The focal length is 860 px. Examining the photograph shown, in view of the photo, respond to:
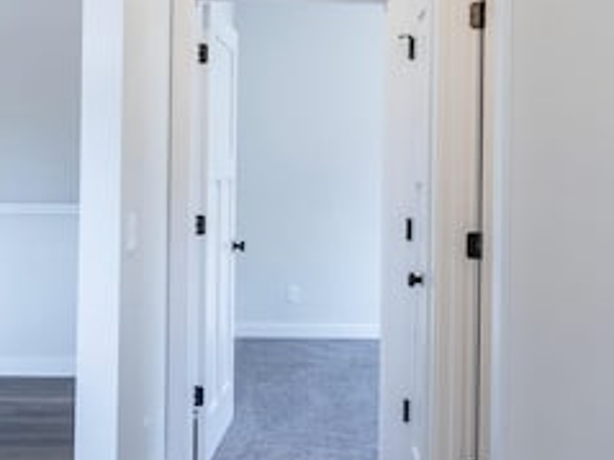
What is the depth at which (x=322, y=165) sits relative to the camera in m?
6.49

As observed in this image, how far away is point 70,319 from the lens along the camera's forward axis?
5292 millimetres

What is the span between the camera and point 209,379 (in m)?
3.80

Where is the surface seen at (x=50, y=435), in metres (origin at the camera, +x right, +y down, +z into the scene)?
(-1.23, 0.98, 4.19)

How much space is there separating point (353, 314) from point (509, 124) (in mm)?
4874

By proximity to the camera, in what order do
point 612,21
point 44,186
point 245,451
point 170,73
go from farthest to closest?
point 44,186 → point 245,451 → point 170,73 → point 612,21

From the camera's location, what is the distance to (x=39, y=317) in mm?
5280

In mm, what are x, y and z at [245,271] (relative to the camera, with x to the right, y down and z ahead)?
(-468, 301, 6536)

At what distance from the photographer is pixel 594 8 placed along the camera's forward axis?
1276 mm

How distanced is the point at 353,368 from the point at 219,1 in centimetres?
286

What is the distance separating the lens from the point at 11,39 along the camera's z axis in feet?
17.3

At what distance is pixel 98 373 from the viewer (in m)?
2.54

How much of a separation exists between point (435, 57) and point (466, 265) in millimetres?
676

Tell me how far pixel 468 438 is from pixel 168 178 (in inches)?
59.5

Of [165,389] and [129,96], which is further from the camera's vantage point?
[165,389]

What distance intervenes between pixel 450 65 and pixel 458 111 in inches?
5.9

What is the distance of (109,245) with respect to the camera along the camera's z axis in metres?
2.53

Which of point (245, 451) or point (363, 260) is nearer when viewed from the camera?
point (245, 451)

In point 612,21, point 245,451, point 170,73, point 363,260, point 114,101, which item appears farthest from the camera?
point 363,260

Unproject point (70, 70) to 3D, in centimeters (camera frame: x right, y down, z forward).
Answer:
(-147, -100, 529)

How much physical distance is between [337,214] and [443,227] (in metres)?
3.77

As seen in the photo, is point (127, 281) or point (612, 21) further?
point (127, 281)

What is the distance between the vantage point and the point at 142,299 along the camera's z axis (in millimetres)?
2986
